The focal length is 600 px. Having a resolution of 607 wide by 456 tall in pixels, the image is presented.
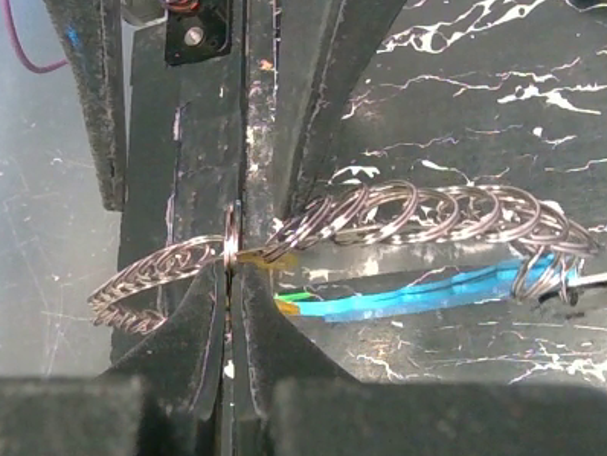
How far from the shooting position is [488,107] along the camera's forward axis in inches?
17.47

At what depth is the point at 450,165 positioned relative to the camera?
0.44 m

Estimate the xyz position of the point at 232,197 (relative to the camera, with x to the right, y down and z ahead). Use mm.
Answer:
(-61, -26, 506)

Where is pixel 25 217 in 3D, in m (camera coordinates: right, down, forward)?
(-0.287, -0.011, 0.589)

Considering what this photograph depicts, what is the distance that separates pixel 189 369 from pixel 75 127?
572mm

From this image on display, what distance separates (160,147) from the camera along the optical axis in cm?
54.5

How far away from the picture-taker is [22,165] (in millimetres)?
611

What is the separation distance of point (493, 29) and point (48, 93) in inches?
17.89

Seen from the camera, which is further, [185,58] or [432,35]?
[185,58]

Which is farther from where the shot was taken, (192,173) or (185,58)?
(185,58)

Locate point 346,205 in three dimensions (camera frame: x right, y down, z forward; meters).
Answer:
(0.010, -0.006, 0.144)

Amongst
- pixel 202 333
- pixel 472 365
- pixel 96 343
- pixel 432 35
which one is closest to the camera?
pixel 202 333

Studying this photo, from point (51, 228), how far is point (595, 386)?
18.64 inches

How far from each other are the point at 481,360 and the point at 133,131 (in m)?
0.37

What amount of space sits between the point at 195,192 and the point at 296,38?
394 millimetres

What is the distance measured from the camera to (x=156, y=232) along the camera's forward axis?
52.1cm

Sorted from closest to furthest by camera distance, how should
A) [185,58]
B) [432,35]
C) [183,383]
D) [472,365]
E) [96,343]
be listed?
[183,383], [472,365], [432,35], [96,343], [185,58]

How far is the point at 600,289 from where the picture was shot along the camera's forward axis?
39.0cm

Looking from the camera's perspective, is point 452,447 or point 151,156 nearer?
point 452,447

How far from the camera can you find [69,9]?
0.10 meters

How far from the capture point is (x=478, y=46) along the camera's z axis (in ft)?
1.50

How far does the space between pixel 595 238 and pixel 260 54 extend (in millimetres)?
310

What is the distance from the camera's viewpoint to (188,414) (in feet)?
0.14
